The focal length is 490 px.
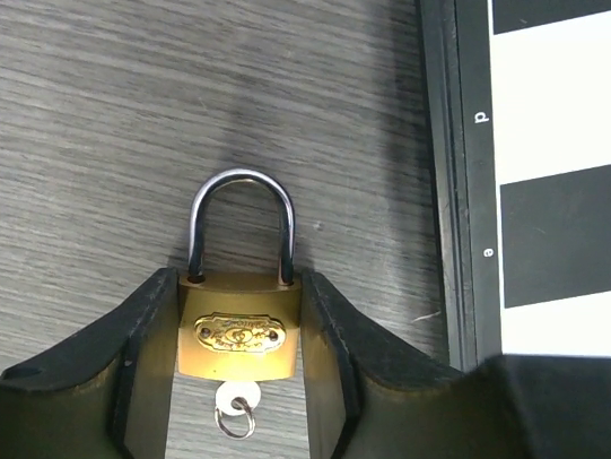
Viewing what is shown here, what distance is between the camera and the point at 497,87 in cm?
12.0

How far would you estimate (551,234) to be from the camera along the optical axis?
5.28 inches

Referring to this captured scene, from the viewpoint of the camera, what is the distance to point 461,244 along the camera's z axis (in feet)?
0.435

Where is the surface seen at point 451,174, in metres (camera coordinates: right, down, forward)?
(0.035, -0.014, 0.125)

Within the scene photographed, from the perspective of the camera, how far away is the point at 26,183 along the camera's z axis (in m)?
0.133

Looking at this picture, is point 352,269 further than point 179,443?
Yes

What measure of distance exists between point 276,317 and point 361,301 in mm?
35

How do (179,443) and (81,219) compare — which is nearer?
(179,443)

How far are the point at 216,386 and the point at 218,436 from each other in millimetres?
21

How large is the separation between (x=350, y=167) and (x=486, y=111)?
1.51 inches

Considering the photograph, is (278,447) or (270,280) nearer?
(270,280)

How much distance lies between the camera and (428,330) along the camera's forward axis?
164mm

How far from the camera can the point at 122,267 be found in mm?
145

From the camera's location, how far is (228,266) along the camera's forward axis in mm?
148

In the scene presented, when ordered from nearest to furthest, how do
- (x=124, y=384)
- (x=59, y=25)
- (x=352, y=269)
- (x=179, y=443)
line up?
1. (x=124, y=384)
2. (x=179, y=443)
3. (x=59, y=25)
4. (x=352, y=269)

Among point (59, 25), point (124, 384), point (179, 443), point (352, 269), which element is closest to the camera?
point (124, 384)

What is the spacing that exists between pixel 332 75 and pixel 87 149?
0.235ft

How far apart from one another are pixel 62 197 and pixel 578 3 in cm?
14.0

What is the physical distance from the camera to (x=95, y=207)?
137mm

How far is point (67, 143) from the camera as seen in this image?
13.1cm

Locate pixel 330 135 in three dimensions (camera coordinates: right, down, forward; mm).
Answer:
(7, -27, 139)

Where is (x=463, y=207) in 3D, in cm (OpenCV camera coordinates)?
(3.9, -0.6, 12.9)

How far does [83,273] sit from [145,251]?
0.021 m
